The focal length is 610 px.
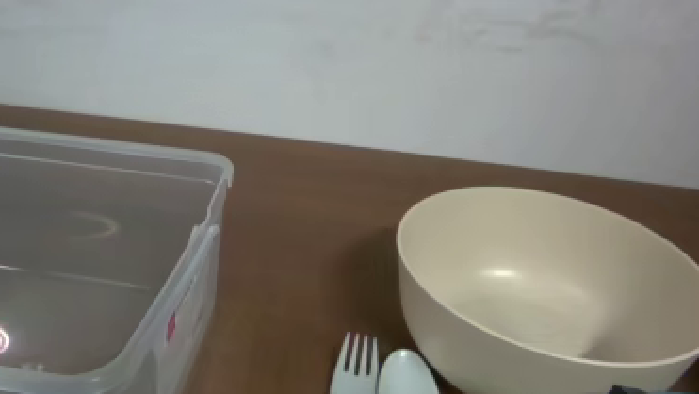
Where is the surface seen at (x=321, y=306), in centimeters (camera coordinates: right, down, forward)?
(-2.0, 7.1, 39.9)

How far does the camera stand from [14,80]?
0.630 meters

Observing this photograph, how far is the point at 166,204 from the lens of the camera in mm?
353

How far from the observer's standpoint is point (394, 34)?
58.0 cm

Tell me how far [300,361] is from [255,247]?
0.397 ft

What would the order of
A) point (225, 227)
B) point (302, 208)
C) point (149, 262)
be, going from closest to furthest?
point (149, 262) < point (225, 227) < point (302, 208)

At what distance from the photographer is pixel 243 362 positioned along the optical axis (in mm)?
344

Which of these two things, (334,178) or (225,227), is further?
(334,178)

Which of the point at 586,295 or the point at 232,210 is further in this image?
the point at 232,210

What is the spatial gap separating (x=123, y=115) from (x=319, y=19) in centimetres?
23.8

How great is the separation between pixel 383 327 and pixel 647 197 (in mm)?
343

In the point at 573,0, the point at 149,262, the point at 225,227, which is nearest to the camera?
the point at 149,262

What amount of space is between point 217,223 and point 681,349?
0.783 feet

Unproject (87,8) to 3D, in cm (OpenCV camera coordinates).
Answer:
(-26.4, -19.0, 58.8)

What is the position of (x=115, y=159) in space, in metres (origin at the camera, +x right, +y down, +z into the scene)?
(-0.136, -0.022, 0.342)

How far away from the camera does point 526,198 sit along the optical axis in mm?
422

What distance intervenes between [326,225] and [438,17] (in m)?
0.224

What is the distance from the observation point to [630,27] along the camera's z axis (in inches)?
22.16

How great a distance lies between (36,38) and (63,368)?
0.425 meters

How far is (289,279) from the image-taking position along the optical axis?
0.420 metres

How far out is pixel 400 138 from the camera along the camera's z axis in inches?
24.71

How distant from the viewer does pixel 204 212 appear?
13.85 inches
